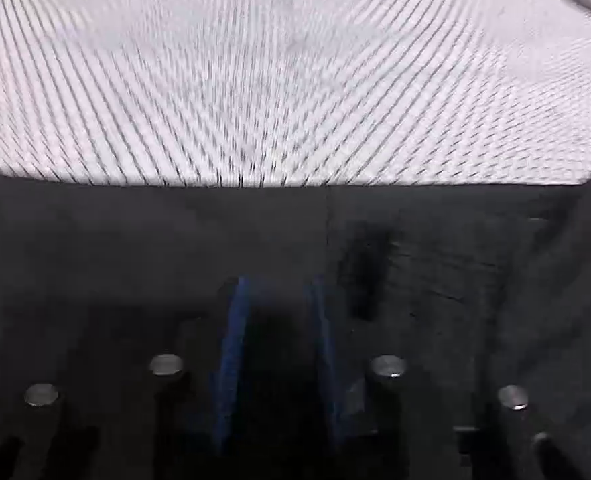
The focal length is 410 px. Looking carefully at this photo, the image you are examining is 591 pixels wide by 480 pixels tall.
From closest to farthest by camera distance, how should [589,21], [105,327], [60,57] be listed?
[105,327] < [60,57] < [589,21]

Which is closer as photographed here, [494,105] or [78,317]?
[78,317]

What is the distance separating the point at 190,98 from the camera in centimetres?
23.4

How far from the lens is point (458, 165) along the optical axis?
236mm

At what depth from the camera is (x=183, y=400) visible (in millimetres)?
78

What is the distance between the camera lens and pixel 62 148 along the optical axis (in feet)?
0.674

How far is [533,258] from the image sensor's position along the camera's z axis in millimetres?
166

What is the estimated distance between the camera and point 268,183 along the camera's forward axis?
0.210 m

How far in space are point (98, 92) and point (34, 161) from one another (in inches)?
2.48

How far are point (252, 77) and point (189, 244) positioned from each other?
0.128 meters

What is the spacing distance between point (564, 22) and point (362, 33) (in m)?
0.306

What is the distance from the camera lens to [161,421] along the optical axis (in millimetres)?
69

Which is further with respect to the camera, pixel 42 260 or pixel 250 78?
pixel 250 78

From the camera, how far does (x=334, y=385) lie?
86mm

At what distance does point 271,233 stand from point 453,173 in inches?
4.76

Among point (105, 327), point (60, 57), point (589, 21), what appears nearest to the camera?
point (105, 327)

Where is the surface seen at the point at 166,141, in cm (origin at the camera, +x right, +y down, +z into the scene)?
(-7.2, -5.4, 21.7)

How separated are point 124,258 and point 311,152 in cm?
11.6

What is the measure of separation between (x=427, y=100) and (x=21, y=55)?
30.1 centimetres

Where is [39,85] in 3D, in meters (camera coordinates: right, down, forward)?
(-0.172, -0.099, 0.223)

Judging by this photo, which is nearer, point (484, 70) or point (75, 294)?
point (75, 294)

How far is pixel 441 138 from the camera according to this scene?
245mm

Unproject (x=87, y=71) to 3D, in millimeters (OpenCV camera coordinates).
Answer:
(-141, -110, 236)
